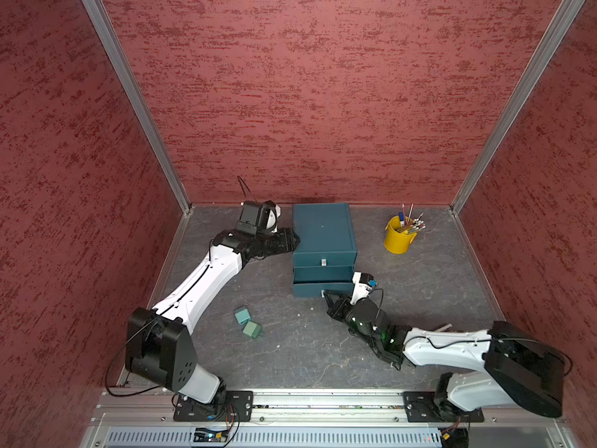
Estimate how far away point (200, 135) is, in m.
1.008
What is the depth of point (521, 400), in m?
0.455
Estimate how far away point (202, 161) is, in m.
1.097
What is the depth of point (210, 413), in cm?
68.1
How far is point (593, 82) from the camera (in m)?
0.677
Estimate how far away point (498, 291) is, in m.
1.009
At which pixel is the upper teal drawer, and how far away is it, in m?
(308, 259), 0.828 m
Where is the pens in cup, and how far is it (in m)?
(412, 224), 0.949 m
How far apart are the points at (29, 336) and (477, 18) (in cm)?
127.8
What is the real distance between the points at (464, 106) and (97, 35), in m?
1.087
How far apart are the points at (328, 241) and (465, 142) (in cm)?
65.5
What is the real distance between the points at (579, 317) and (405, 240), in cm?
48.9
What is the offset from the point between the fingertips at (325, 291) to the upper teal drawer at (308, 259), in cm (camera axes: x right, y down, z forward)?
-5.0, -9.4, 0.2
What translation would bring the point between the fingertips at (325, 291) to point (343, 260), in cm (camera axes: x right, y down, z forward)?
5.4, -8.9, 1.2
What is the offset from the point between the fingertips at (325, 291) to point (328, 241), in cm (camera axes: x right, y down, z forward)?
1.1, -14.7, 0.8
